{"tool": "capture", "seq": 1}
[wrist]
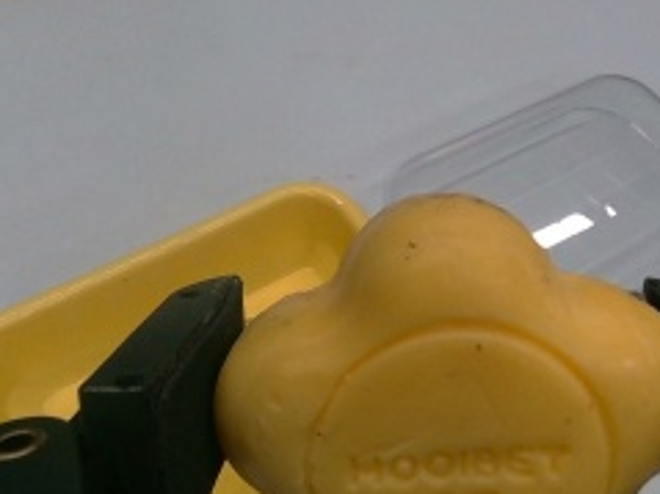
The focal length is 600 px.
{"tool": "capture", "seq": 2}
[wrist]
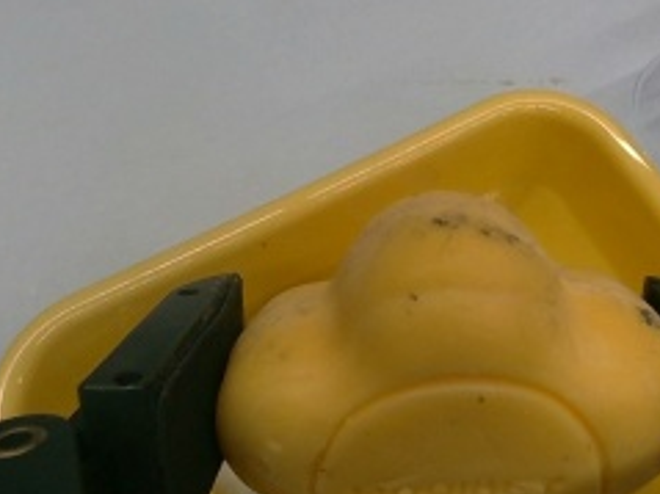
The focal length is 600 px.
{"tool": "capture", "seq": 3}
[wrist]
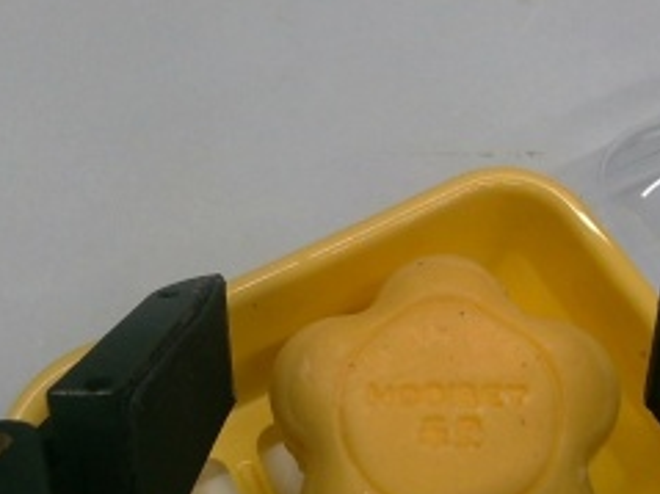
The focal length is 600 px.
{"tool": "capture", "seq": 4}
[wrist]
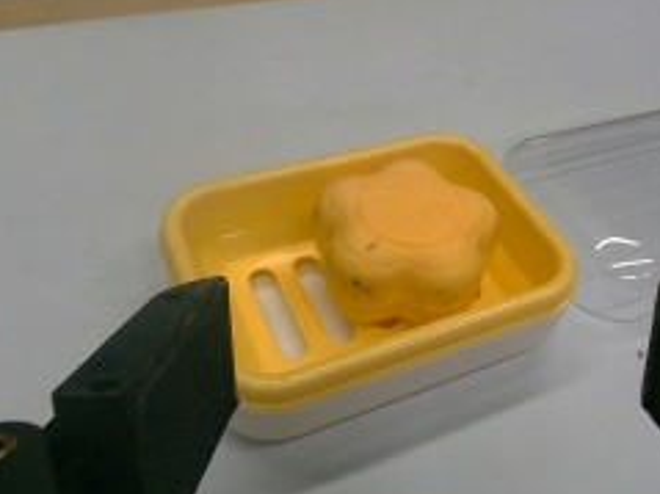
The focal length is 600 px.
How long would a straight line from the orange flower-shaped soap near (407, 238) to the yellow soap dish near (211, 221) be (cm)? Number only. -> 7.4
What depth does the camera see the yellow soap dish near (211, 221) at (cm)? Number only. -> 22.1
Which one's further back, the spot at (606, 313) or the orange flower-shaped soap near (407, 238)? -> spot at (606, 313)
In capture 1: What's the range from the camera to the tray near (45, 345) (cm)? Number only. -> 18.1
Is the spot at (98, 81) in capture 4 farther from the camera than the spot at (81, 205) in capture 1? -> Yep
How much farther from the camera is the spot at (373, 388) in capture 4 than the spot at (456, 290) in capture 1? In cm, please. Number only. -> 11.8
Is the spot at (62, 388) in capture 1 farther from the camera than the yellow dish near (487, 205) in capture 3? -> Yep
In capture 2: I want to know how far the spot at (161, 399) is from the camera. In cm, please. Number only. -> 6.7
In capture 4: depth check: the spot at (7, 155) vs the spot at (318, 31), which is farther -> spot at (318, 31)
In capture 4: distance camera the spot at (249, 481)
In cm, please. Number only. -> 18.2
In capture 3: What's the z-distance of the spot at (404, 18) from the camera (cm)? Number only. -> 21.2
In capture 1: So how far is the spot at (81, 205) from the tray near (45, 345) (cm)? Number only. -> 7.6
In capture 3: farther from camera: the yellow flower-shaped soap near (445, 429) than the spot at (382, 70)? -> Nope
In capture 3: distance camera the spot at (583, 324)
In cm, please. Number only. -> 12.9
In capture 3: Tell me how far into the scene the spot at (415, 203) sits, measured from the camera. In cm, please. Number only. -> 13.0
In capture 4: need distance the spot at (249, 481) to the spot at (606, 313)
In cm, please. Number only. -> 15.0
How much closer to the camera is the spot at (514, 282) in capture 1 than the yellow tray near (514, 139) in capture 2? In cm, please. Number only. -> 6.1
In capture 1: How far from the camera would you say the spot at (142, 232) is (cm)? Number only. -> 23.3
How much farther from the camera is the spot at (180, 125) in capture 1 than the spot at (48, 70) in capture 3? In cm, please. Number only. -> 5.1
